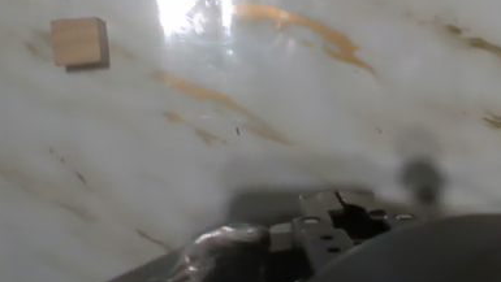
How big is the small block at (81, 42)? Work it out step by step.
Real span ≈ 3.4 cm
Edge pixels: (53, 45), (107, 41)
Span in the image = √((107 - 53)² + (45 - 41)²) = 54 px
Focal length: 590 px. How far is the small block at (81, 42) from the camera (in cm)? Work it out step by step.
Distance = focal length · real span / span in the image = 590 · 3.4 / 54 = 37.1 cm
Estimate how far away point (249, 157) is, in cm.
41.4
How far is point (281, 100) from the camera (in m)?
0.415
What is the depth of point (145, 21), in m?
0.414
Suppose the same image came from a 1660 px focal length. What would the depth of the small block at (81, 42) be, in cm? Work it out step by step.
Distance = focal length · real span / span in the image = 1660 · 3.4 / 54 = 104.5 cm
